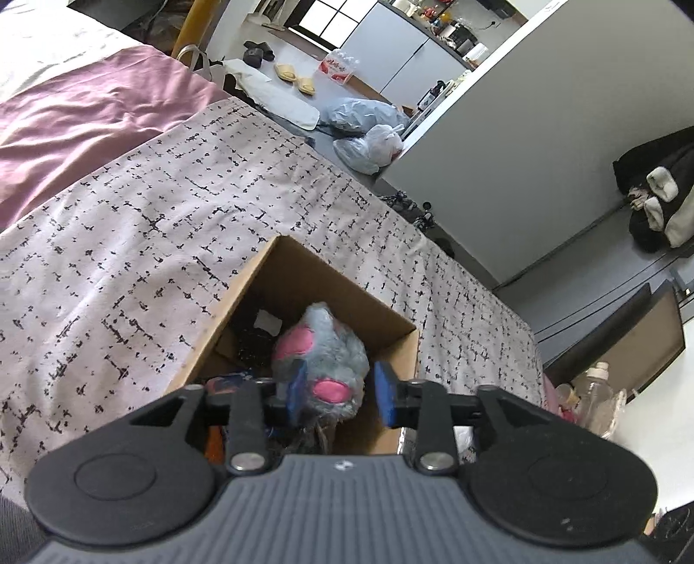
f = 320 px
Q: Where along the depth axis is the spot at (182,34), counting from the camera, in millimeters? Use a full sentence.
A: The camera depth at the spot at (182,34) is 582 mm.
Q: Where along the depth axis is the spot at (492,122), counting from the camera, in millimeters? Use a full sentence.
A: The camera depth at the spot at (492,122) is 1105 mm.
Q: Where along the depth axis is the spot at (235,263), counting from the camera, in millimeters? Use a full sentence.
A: The camera depth at the spot at (235,263) is 321 mm.
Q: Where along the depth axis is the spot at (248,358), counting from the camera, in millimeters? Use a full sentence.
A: The camera depth at the spot at (248,358) is 258 mm.
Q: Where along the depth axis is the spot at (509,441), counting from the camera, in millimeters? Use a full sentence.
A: The camera depth at the spot at (509,441) is 62 mm.
